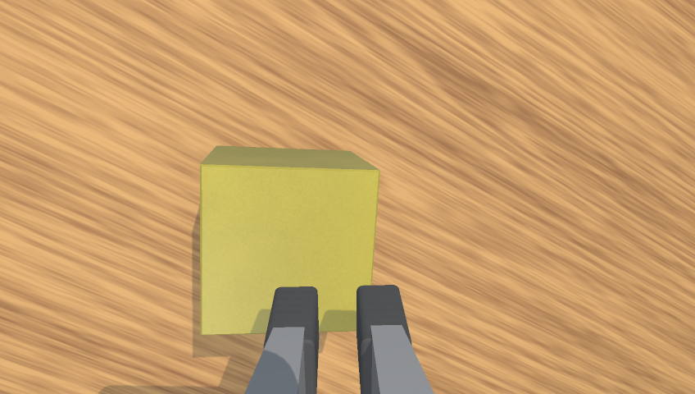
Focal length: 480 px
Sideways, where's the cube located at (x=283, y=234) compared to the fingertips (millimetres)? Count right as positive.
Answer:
-15
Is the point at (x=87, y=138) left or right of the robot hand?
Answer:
left
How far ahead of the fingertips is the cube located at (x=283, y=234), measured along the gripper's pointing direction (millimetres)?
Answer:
24
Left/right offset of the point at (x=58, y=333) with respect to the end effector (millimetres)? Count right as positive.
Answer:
-109
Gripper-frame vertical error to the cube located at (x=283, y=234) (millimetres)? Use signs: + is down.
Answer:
-11
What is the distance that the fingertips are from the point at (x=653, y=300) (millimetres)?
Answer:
187
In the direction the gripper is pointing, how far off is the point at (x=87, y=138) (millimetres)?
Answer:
69
